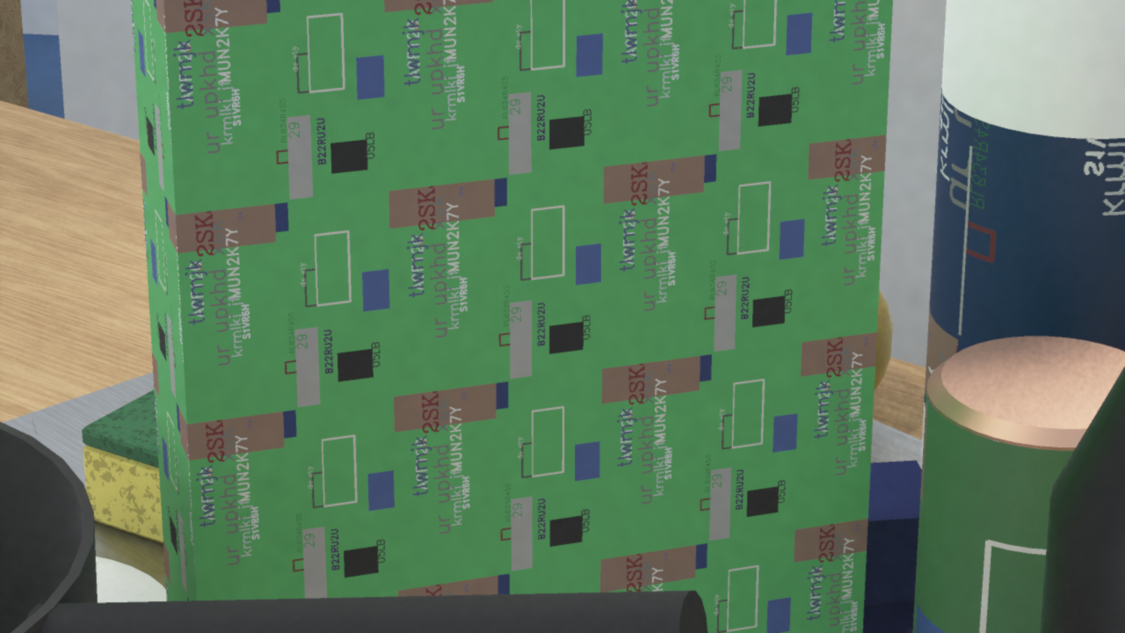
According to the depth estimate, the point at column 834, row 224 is 85cm from the camera.
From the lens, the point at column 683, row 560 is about 88cm away.
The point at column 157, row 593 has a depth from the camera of 96cm.
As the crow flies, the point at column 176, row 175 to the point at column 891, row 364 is 44cm.
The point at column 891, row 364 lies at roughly 114cm from the camera.
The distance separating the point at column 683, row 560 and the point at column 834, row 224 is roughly 11cm.
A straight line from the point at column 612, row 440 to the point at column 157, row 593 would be 19cm long.
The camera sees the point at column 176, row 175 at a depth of 78cm.
